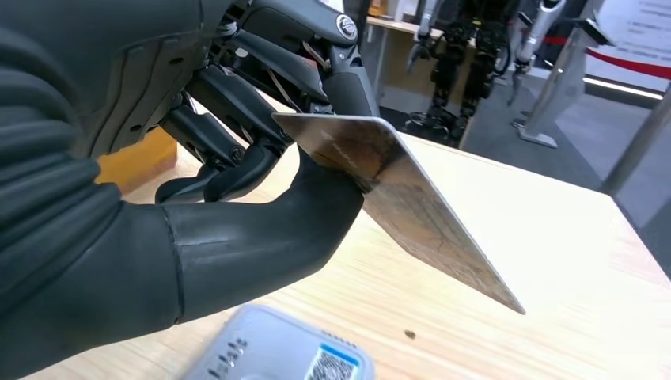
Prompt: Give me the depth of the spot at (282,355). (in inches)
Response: ~6.8 inches

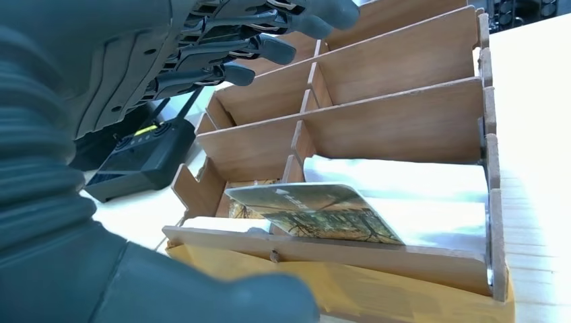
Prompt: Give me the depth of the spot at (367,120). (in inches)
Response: ~7.0 inches

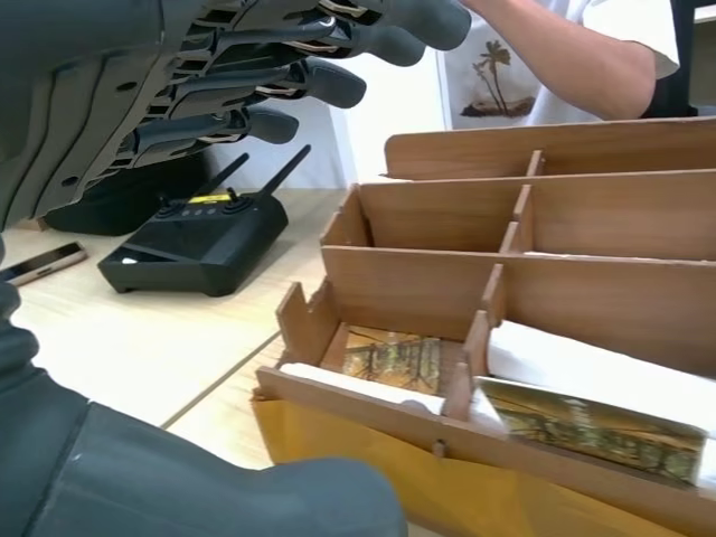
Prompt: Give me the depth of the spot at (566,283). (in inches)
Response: ~8.3 inches

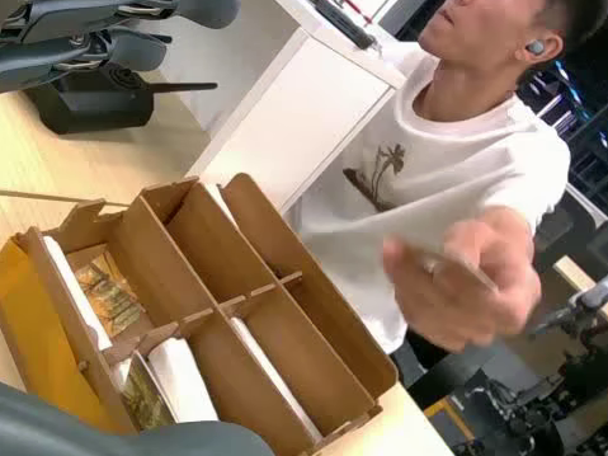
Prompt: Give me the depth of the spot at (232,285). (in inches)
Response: ~15.3 inches

